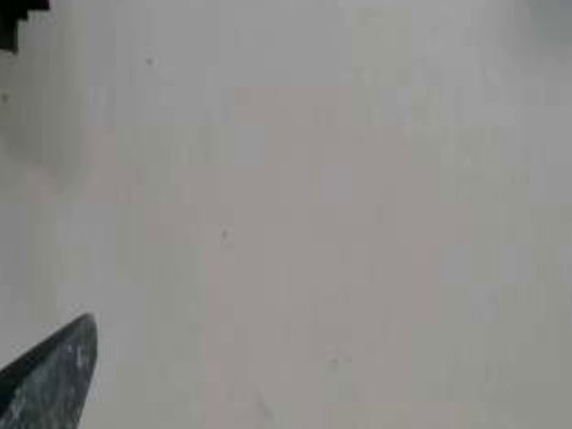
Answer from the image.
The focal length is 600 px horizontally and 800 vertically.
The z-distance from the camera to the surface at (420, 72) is 0.458 metres.
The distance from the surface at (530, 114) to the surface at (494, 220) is 0.069 metres.
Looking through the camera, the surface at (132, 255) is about 0.492 metres away.
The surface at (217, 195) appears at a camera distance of 0.479 metres.
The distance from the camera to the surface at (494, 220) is 0.493 metres.
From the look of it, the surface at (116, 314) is 0.506 metres from the camera.
